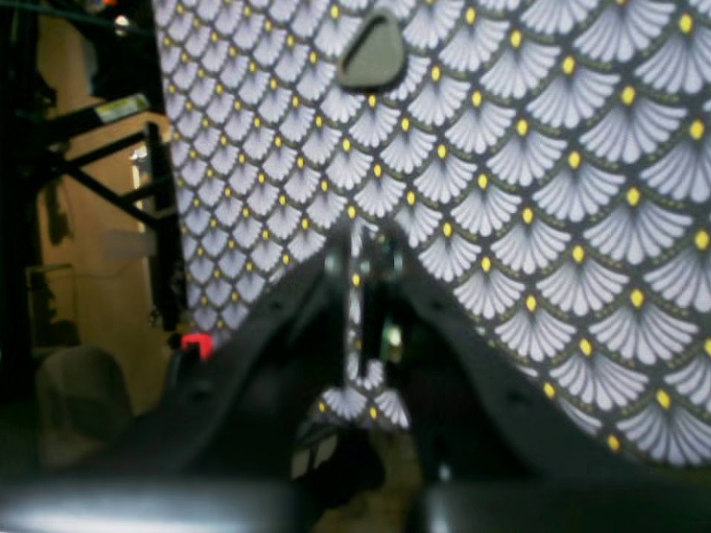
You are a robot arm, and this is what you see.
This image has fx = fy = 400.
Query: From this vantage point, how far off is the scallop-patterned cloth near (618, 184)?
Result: approx. 6.3 in
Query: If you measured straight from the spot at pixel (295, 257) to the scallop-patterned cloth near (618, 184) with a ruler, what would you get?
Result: approx. 7.2 in
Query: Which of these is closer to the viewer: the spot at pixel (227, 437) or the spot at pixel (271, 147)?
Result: the spot at pixel (227, 437)
